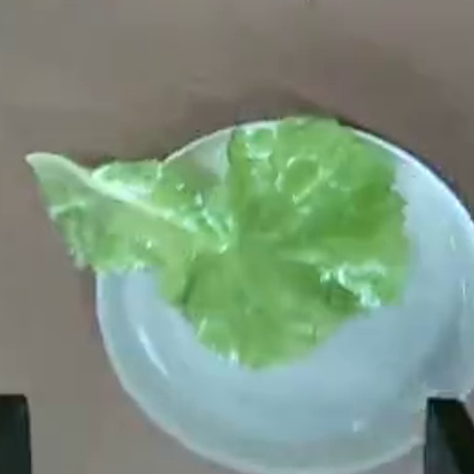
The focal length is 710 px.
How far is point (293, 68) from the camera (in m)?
0.309
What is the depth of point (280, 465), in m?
0.359
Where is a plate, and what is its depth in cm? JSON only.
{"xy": [328, 416], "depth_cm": 35.4}
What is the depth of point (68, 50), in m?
0.314
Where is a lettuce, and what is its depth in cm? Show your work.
Pixel: (271, 251)
Edges: (94, 268), (402, 225)
Size in the image = √((402 − 94)² + (268 − 225)²) = 311 px
Real size ≈ 14.1 cm
Depth = focal length × real size / size in the image = 710 × 14.1 / 311 = 32.2 cm
